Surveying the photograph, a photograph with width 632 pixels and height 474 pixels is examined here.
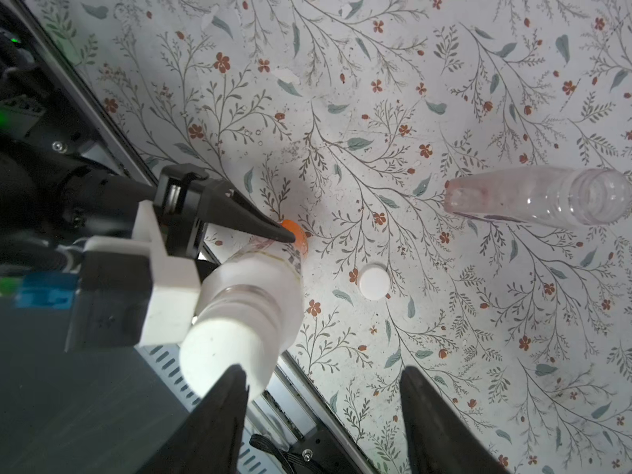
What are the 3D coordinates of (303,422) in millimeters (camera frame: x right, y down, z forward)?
(-15, 224, 348)

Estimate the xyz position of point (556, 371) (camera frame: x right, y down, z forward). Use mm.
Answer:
(334, 174, 361)

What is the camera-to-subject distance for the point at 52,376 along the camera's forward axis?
321 millimetres

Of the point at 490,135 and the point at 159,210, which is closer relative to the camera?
the point at 159,210

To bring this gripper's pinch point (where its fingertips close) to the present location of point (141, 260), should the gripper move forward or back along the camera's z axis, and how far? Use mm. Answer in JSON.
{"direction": "forward", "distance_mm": 41}

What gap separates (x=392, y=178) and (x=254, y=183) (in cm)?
16.6

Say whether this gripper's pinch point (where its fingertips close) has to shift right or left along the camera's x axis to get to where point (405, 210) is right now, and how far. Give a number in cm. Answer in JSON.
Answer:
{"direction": "right", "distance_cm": 10.9}

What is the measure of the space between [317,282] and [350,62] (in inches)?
9.72

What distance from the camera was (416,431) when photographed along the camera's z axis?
77mm

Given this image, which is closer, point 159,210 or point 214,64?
point 159,210

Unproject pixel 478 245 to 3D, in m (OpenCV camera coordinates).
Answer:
(0.209, 0.009, 0.337)

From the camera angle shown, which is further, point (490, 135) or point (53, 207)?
point (490, 135)

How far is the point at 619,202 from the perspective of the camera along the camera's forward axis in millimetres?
175

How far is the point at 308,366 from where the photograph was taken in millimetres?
339

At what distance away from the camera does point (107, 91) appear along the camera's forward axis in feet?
0.965

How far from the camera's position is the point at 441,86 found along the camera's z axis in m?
0.314

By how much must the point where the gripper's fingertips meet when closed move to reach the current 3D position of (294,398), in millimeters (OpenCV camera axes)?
(-30, 143, 245)

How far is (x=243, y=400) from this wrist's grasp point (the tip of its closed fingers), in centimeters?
2.8

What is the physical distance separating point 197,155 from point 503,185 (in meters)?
0.313

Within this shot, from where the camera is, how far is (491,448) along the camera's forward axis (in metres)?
0.368

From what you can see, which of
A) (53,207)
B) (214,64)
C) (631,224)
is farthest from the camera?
(631,224)

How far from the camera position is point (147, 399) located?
0.331 meters

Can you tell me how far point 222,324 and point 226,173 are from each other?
0.736 ft

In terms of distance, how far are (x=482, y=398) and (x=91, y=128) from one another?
22.42 inches

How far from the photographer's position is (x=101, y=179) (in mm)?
193

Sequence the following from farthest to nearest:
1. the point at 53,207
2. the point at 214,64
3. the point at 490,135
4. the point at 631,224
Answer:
the point at 631,224, the point at 490,135, the point at 214,64, the point at 53,207

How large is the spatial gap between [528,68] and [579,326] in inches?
12.90
